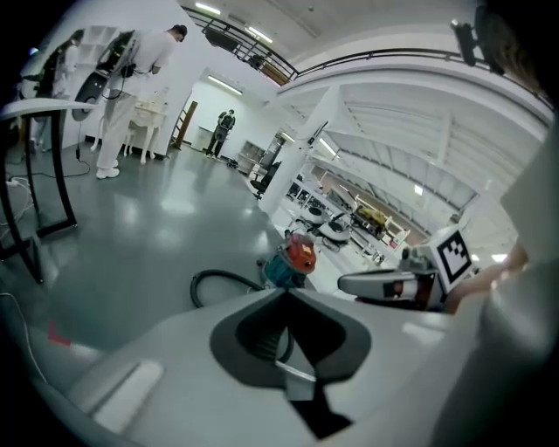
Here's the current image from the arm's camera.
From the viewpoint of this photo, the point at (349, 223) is 45.2 in away.
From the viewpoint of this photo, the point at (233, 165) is 164.4 in away.
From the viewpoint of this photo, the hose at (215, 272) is 32.1 in away.
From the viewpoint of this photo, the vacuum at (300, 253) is 32.7 in away.
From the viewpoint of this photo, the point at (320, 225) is 62.0 in away.
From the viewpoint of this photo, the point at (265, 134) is 196.0 in away.
